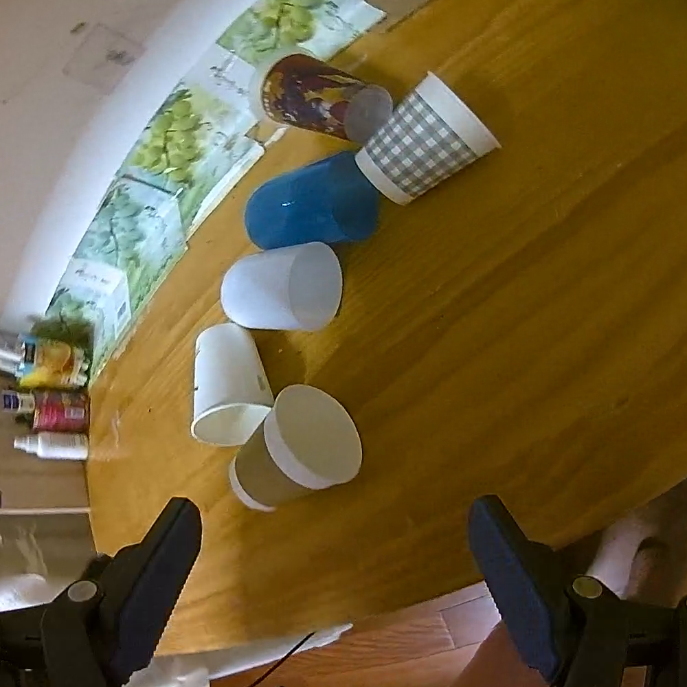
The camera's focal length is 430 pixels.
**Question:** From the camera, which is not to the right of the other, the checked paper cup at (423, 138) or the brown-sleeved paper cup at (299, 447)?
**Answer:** the brown-sleeved paper cup

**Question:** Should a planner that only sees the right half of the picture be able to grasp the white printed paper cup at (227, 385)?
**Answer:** no

